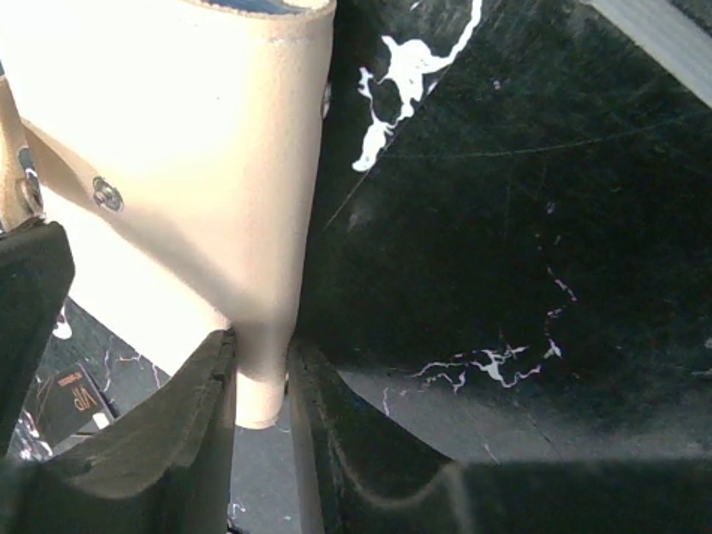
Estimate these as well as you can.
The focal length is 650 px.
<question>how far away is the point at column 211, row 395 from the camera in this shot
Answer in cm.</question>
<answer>The camera is separated from the point at column 211, row 395 by 10.2 centimetres.</answer>
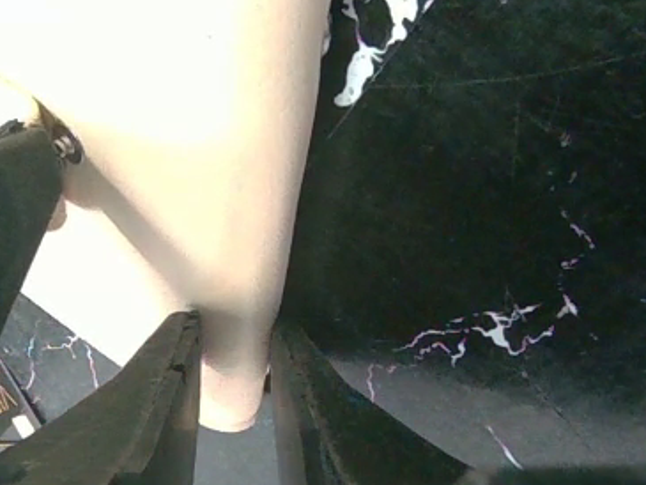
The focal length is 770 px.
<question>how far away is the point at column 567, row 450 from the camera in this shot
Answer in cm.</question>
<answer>The camera is separated from the point at column 567, row 450 by 12.5 centimetres.</answer>
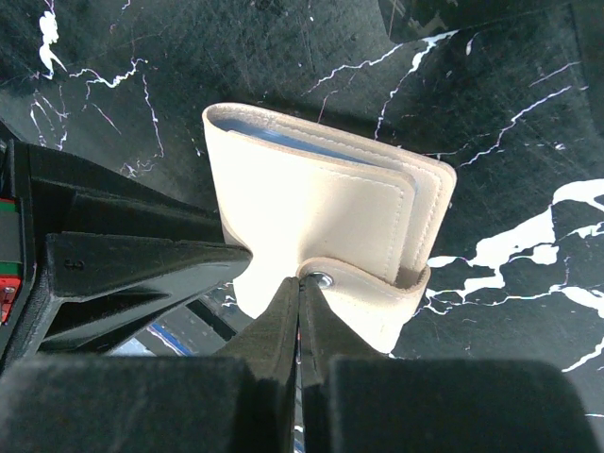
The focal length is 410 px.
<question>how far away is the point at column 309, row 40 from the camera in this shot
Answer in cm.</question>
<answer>The camera is separated from the point at column 309, row 40 by 11.2 centimetres.</answer>
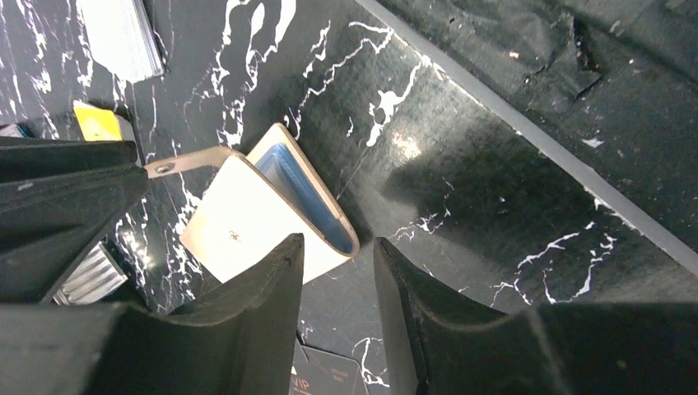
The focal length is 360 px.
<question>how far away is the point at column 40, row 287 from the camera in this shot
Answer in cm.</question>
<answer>The camera is separated from the point at column 40, row 287 by 16.2 centimetres.</answer>
